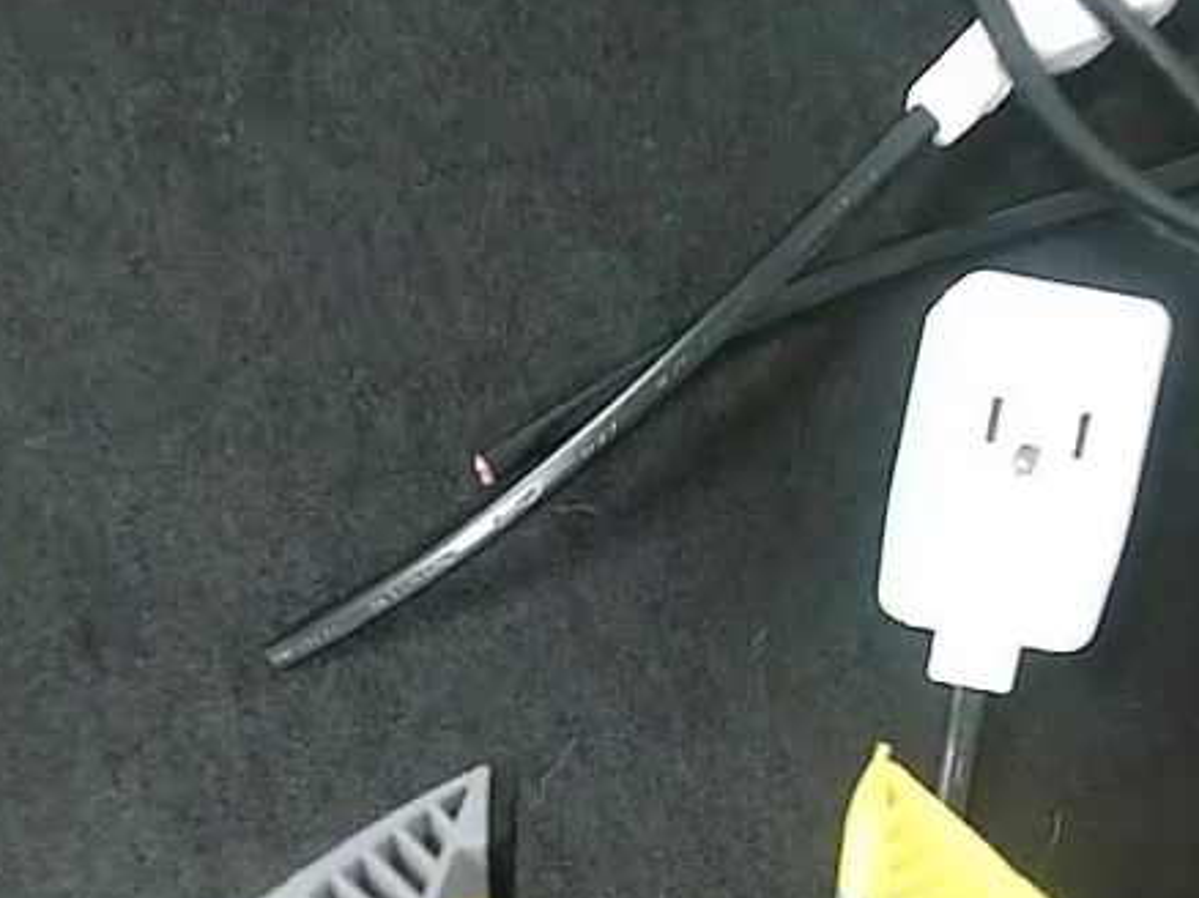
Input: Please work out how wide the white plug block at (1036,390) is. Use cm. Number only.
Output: 3.2
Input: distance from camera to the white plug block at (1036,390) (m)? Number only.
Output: 0.170
